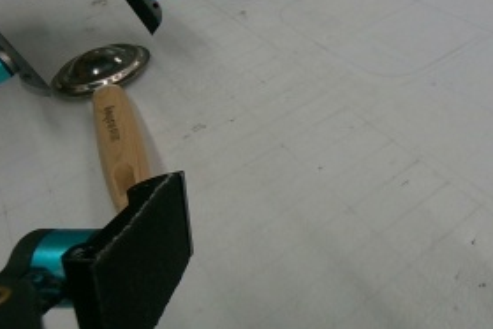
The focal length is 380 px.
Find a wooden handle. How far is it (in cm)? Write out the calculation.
Pixel: (122, 150)
Endpoints: (100, 151), (141, 141)
Size in pixels = sqrt((141 - 100)**2 + (151 - 141)**2) = 42 px
Physical size ~ 2.1 cm
Depth = focal length * physical size / size in pixels = 380 * 2.1 / 42 = 19.0 cm
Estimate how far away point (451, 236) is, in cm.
17.2
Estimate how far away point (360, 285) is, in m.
0.16
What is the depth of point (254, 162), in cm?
21.3
